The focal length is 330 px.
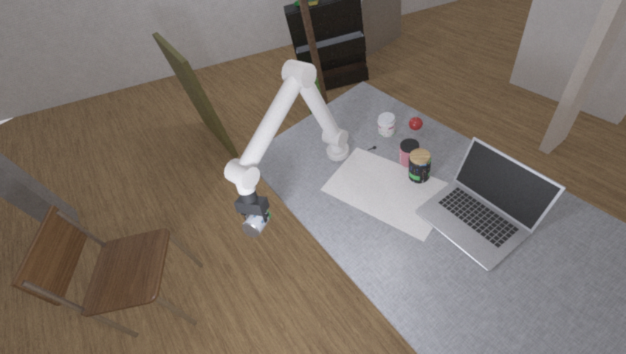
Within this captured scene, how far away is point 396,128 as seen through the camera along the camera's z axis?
1.62 m

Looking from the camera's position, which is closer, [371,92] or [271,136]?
[271,136]

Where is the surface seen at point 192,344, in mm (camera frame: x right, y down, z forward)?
(-703, 978, 1927)

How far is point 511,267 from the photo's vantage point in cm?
111.2

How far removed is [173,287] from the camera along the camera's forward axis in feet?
7.21

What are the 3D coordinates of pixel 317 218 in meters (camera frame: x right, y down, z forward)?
(0.017, 0.176, 1.396)

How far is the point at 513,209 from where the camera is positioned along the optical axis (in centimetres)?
119.1

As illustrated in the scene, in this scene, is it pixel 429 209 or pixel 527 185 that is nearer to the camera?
pixel 527 185

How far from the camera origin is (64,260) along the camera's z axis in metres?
1.65

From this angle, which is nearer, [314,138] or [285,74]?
[285,74]

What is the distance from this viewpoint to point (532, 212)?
3.736 feet

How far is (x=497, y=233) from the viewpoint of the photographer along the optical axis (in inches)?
46.62

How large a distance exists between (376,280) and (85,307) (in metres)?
1.52

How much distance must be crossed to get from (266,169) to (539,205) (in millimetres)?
1137

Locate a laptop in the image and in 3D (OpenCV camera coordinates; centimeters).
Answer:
[490, 204], at (67.5, 10.5, 125.9)

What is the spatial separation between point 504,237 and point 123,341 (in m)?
2.17

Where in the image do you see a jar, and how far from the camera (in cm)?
(387, 125), 155.5 cm

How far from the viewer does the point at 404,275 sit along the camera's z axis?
116.8 cm

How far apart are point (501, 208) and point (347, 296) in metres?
1.03
